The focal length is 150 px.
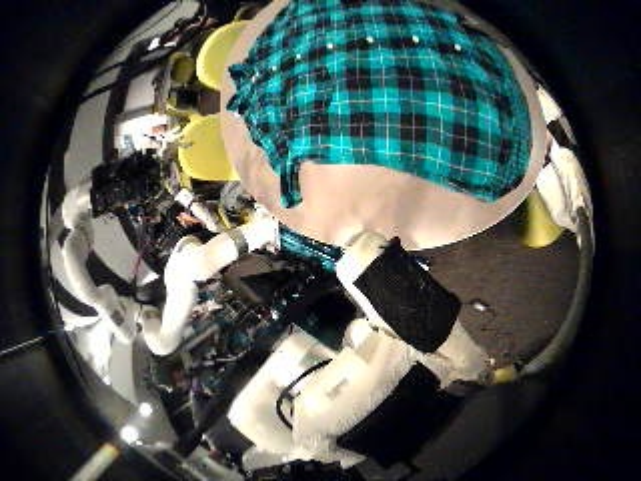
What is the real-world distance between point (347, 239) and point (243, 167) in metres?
0.397

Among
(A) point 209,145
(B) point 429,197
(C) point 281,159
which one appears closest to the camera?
(B) point 429,197

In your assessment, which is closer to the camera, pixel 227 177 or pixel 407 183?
pixel 407 183

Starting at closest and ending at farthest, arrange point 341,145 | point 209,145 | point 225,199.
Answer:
point 341,145 → point 209,145 → point 225,199

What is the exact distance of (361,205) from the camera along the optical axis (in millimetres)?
273

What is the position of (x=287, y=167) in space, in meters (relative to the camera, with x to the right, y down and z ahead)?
(-0.061, -0.149, 0.306)

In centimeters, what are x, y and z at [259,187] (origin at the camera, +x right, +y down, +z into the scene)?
(-16.8, -14.7, 42.4)

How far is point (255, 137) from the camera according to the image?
0.329 m

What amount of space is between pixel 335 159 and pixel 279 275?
1.505 feet

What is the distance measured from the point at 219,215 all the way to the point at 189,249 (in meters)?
1.311

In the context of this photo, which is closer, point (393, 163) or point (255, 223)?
point (393, 163)

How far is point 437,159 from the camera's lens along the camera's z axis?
6.34 inches

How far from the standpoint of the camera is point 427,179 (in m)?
0.186

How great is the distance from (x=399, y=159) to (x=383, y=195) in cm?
6.7

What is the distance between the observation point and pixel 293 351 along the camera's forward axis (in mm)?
172

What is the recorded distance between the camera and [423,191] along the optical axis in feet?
0.658

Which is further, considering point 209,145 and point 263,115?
point 209,145

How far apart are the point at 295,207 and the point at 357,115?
24.4 cm

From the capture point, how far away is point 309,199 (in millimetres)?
338

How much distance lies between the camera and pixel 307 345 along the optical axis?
186 millimetres

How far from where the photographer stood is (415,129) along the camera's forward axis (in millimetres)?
163

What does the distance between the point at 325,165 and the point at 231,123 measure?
1.326 ft

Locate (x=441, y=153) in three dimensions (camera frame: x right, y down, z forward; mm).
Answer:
(177, -117, 154)
